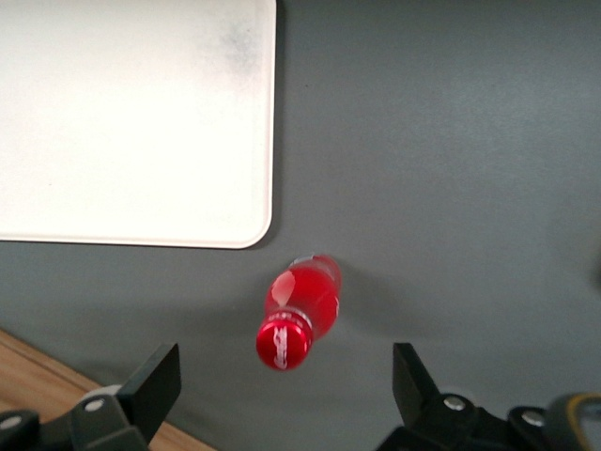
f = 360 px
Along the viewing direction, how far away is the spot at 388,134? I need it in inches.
Approximately 13.7 in.

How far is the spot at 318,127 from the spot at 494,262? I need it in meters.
Approximately 0.213 m.

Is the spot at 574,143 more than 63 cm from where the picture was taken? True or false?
False.

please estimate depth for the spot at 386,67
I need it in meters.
Approximately 0.345 m.

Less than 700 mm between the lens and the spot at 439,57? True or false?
True.

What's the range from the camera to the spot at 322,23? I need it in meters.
Approximately 0.348 m.

